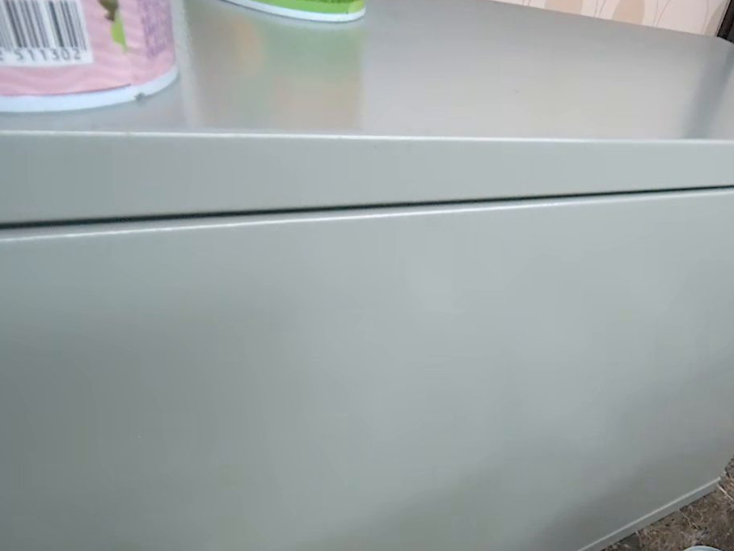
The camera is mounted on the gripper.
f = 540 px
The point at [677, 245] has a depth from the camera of twenty-three centimetres.
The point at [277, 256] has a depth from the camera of seventeen centimetres.
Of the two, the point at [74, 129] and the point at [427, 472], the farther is the point at [427, 472].
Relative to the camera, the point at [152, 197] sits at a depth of fifteen centimetres.
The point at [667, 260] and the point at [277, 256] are eighteen centimetres apart.
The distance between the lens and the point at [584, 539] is thirty-nine centimetres.
